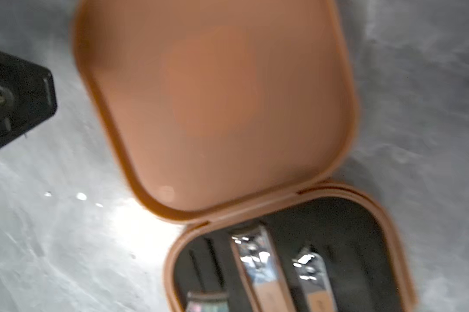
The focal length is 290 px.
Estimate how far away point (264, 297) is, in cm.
14.2
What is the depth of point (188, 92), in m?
0.132
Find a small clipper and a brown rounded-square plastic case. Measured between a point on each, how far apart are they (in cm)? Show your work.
Small clipper: at (309, 265), depth ≈ 13.7 cm
Brown rounded-square plastic case: at (214, 66), depth ≈ 12.8 cm
Difference in the image plane ≈ 9.5 cm
Depth difference = 13.7 - 12.8 = 0.9 cm
Total distance = √(difference in the image plane² + depth difference²) = √(9.5² + 0.9²) = 9.5 cm
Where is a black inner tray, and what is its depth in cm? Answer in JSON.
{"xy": [330, 224], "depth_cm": 13.2}
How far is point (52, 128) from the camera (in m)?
0.162
